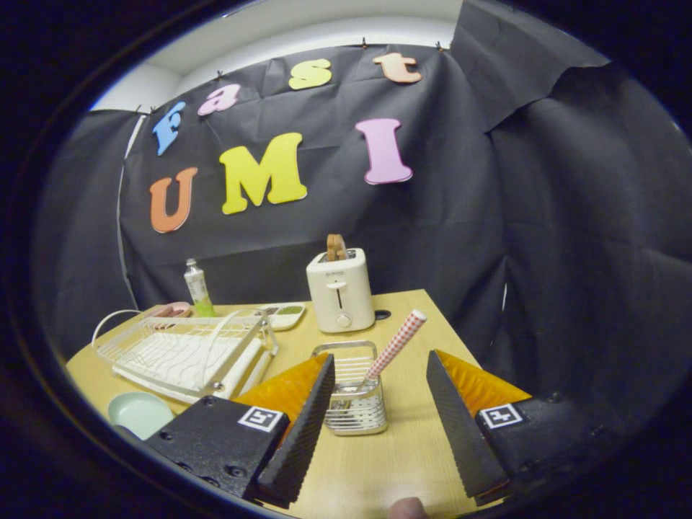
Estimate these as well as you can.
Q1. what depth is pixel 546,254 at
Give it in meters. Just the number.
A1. 0.502

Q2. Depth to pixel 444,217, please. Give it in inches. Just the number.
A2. 30.1

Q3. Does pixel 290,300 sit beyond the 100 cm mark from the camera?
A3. no

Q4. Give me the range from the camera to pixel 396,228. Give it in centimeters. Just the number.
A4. 78.5

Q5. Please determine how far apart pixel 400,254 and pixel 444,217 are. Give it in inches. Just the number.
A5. 8.8

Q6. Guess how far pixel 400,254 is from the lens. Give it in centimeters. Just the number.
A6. 79.7

